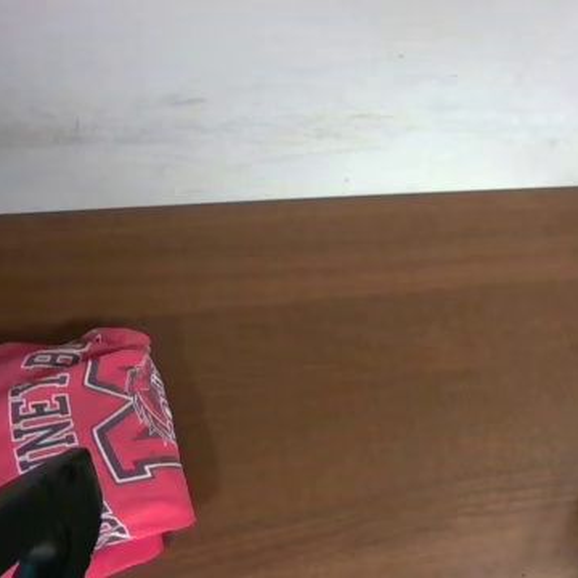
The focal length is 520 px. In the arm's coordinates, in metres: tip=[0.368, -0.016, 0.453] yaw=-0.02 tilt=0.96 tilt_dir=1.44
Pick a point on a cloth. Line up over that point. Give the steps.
Cloth: at (13, 402)
Going straight down, the gripper lands at: (279, 553)
Gap right in the picture: about -0.232 m
Gap up in the picture: about 0.107 m
Picture right, in the arm's axes = (cos(yaw), sin(yaw)) = (cos(-0.02), sin(-0.02)) = (1.000, -0.020)
Picture up, in the arm's axes = (-sin(yaw), cos(yaw)) = (0.020, 1.000)
Move = gap right * picture right + gap up * picture up = -0.232 * (1.000, -0.020) + 0.107 * (0.020, 1.000) = (-0.230, 0.112) m
New position = tip + move = (0.368, -0.016) + (-0.230, 0.112) = (0.138, 0.096) m
Distance to move = sqrt((-0.230)^2 + 0.112^2) = 0.256 m
Lined up to begin with (within 0.02 m)? 0.256 >= 0.02, so no
